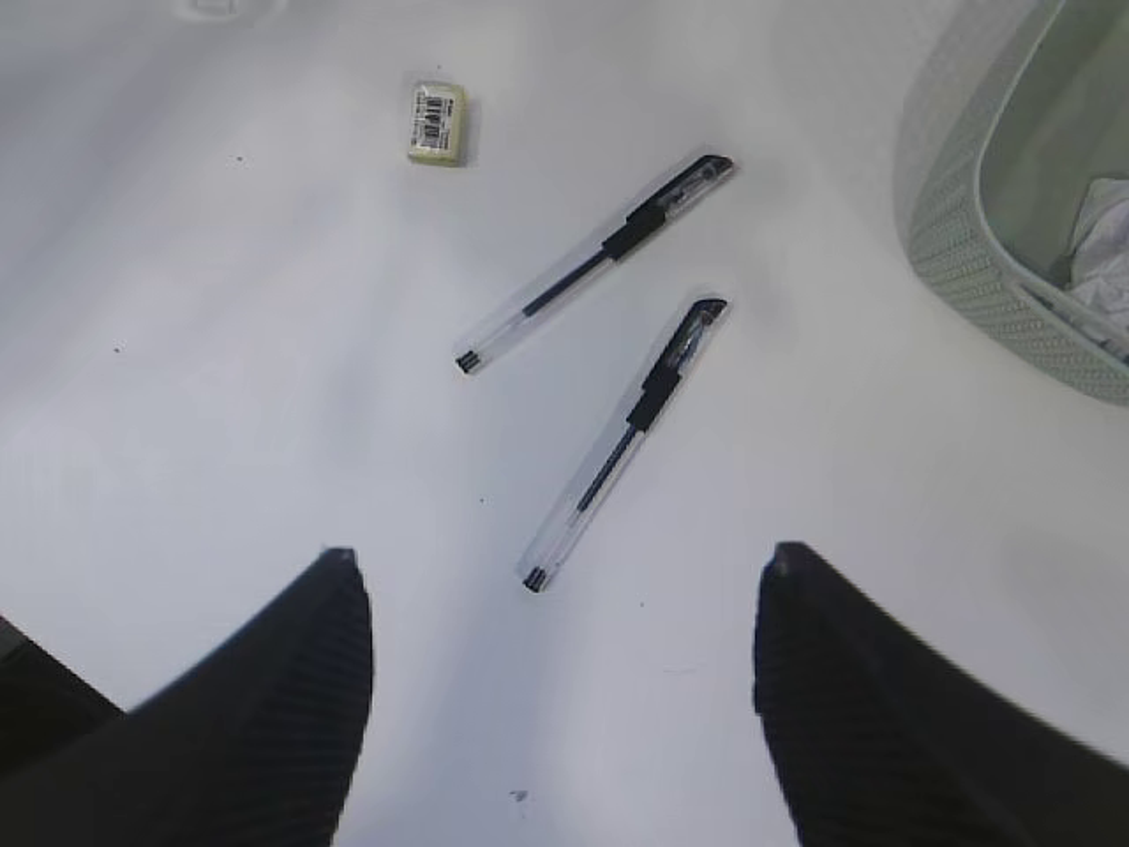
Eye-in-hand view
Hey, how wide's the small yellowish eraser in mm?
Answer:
23
